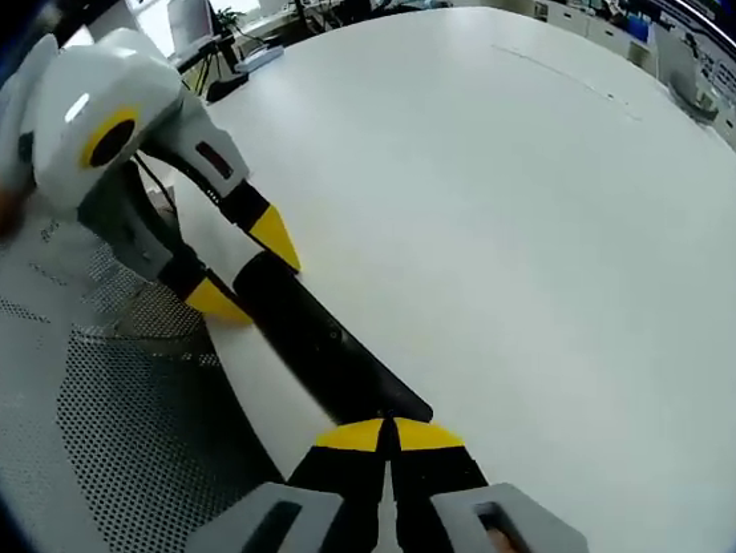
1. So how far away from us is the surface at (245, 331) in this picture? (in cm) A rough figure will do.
Close to 18 centimetres.
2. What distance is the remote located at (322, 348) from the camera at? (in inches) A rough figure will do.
It's 6 inches away.
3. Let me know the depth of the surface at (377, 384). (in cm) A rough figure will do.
Close to 14 centimetres.
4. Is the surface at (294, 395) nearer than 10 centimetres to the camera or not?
No
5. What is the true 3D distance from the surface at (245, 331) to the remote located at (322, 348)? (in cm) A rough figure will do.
Straight line: 6 centimetres.
